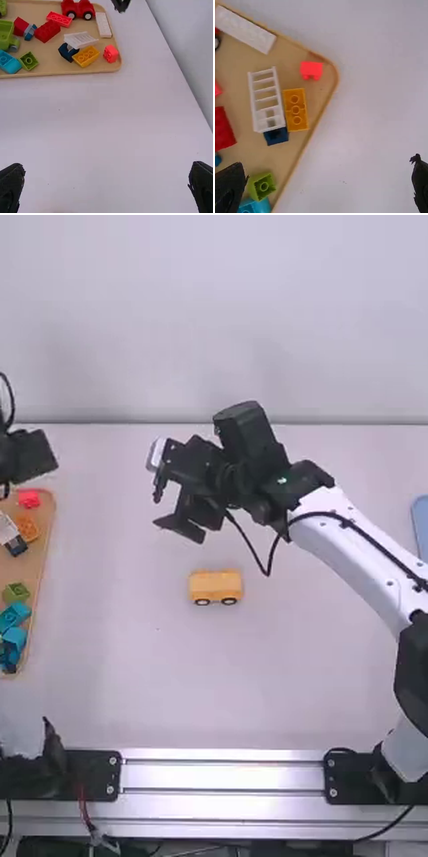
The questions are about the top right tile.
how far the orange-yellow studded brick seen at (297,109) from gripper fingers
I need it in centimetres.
18.2 centimetres
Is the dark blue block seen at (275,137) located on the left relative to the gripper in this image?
yes
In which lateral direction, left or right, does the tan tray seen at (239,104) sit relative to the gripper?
left
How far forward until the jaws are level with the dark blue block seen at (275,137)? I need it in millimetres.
141 millimetres
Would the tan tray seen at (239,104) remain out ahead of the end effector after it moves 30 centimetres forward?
no
